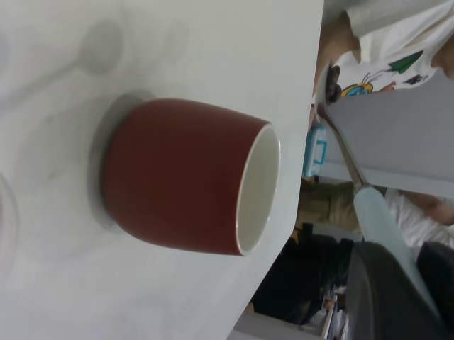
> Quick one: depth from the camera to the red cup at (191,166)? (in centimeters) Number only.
22.7
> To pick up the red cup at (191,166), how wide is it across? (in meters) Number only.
0.111
